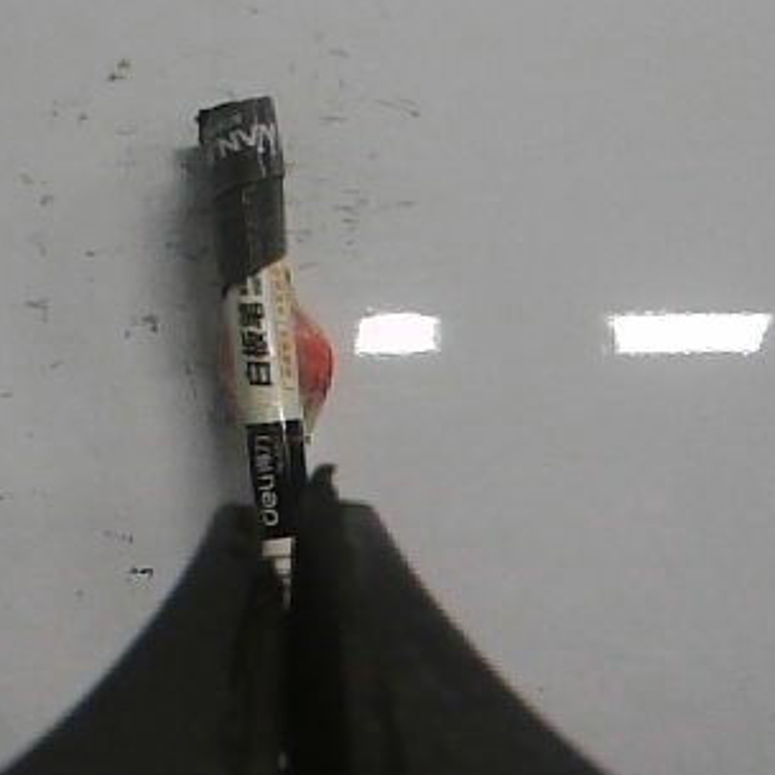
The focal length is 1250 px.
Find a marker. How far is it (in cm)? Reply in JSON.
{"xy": [238, 136], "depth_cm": 26.5}
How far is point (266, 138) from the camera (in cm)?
26.6
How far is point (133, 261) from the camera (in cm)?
33.5
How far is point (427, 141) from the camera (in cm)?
34.2
